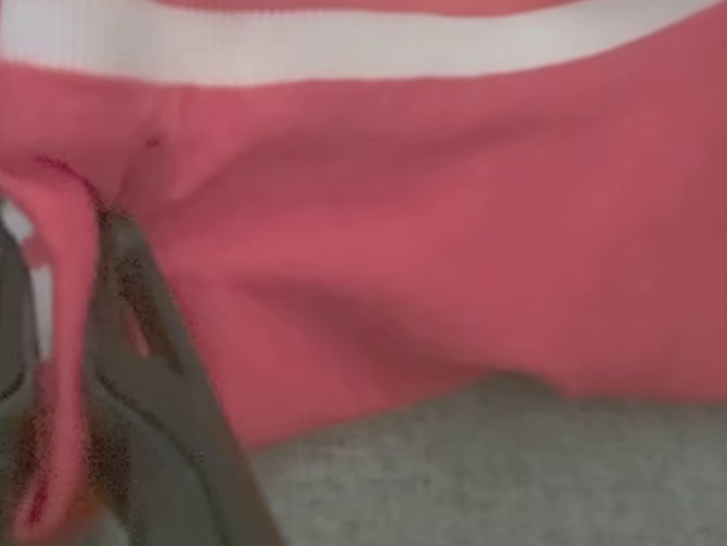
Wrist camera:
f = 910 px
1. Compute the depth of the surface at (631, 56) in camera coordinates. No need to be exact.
around 6 inches
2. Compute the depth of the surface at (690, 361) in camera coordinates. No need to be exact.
around 6 inches
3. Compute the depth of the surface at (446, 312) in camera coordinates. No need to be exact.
around 5 inches
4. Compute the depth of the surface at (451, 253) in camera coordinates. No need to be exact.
around 5 inches
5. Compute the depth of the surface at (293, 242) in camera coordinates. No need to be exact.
around 4 inches
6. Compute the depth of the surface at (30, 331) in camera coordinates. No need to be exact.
around 3 inches
